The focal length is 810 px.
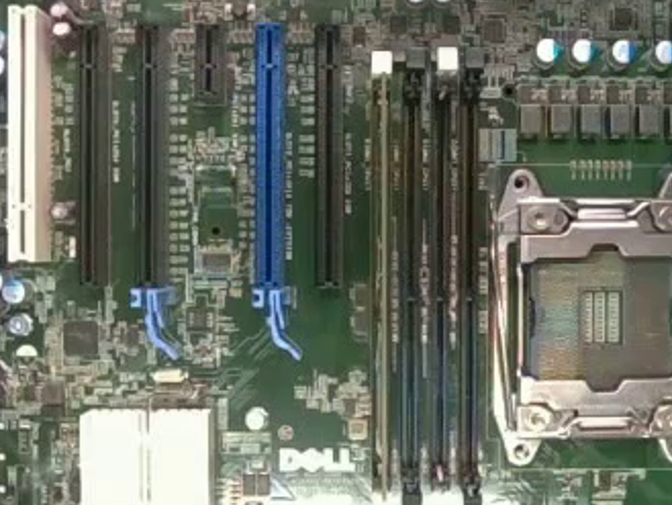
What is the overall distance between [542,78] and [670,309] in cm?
9.4

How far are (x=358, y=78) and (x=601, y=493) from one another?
17.1cm

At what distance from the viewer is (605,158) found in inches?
11.03

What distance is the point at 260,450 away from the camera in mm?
286

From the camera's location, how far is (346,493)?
0.28 meters

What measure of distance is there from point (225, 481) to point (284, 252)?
0.274 ft

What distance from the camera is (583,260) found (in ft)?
0.91

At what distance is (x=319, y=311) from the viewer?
0.934 ft

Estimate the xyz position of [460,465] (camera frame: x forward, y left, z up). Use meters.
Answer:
(0.280, -0.044, -0.075)

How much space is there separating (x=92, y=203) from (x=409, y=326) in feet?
0.38

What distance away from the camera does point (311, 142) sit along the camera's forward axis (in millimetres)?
285

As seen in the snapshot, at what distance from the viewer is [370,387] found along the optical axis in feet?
0.93

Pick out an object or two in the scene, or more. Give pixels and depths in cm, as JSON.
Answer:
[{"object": "ram", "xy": [380, 272], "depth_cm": 28.1}, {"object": "socket", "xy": [603, 303], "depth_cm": 27.7}]

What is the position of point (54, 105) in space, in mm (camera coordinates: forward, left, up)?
(289, 99, 52)

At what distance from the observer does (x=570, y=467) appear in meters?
0.28
